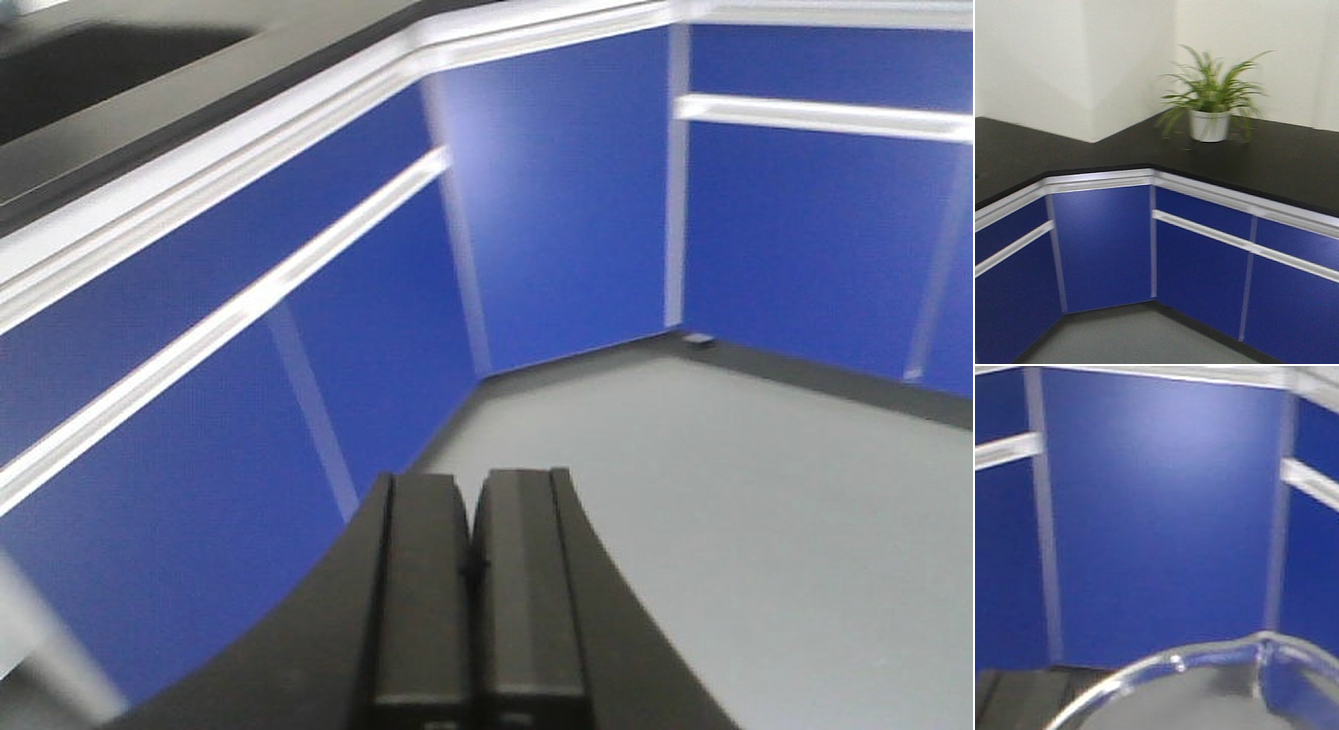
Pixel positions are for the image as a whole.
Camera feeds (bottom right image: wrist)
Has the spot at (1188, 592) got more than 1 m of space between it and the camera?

Yes.

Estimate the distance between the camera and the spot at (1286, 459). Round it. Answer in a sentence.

Looking through the camera, the spot at (1286, 459) is about 1.2 m away.

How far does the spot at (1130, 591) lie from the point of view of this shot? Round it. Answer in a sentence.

In camera coordinates, the spot at (1130, 591) has a depth of 1.3 m.

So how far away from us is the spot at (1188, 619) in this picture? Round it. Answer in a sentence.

The distance between the camera and the spot at (1188, 619) comes out to 1.4 m.

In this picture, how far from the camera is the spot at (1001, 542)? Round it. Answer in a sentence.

The picture puts the spot at (1001, 542) at a depth of 1.3 m.

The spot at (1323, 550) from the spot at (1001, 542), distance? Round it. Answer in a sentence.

Measured point to point, the spot at (1323, 550) and the spot at (1001, 542) are 0.5 m apart.

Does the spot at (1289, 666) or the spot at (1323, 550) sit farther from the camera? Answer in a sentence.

From the camera's viewpoint, the farther of the spot at (1289, 666) and the spot at (1323, 550) is the spot at (1323, 550).

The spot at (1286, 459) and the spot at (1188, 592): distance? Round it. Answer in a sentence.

In the real scene, the spot at (1286, 459) and the spot at (1188, 592) are separated by 0.3 m, point to point.

